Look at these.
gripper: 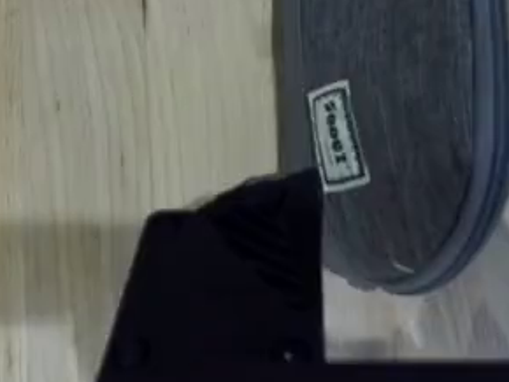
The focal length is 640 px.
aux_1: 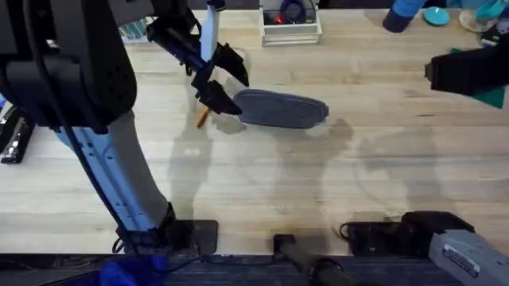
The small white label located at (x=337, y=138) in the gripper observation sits 22.5 centimeters from the camera.
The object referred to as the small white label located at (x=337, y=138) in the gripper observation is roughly 3.8 centimeters long.
